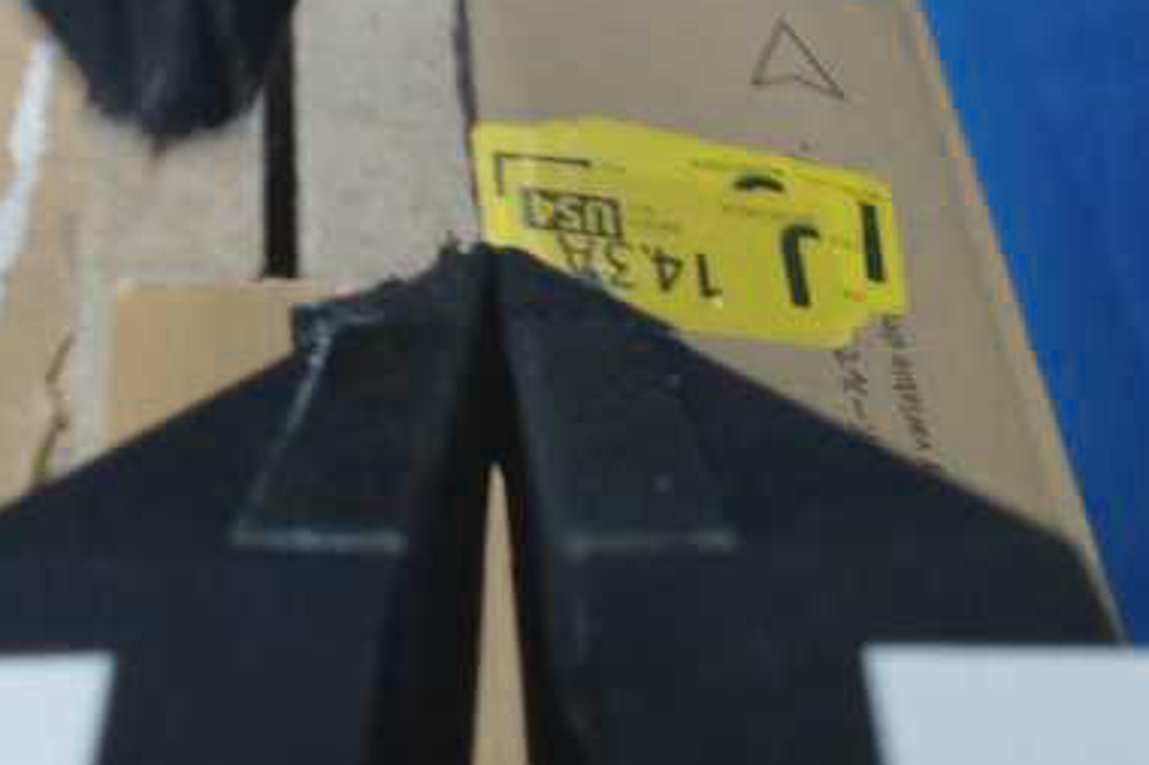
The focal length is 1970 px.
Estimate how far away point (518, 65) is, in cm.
27.2
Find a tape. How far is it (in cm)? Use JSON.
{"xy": [718, 237], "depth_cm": 26.3}
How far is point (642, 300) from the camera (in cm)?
25.1
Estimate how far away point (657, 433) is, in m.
0.115
